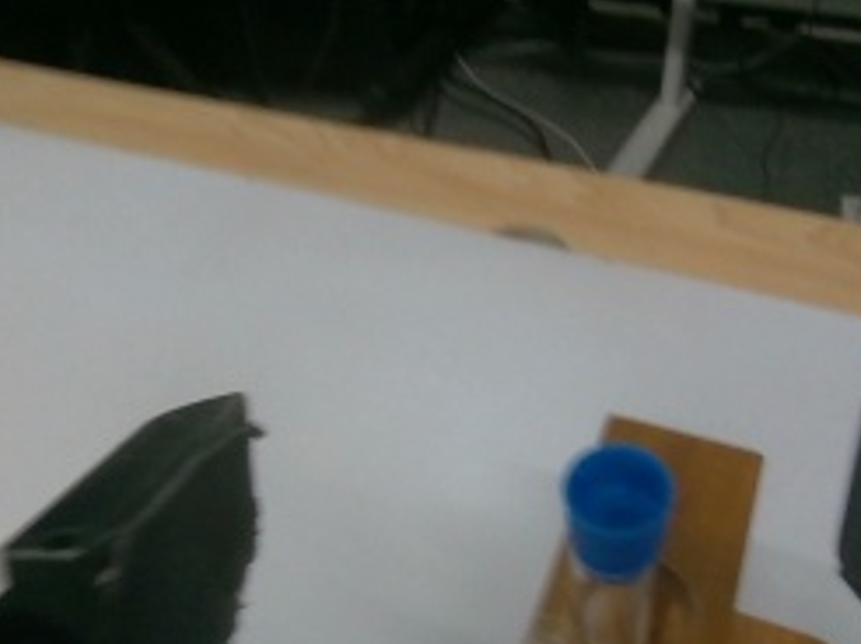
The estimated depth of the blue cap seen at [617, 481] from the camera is 5 inches.
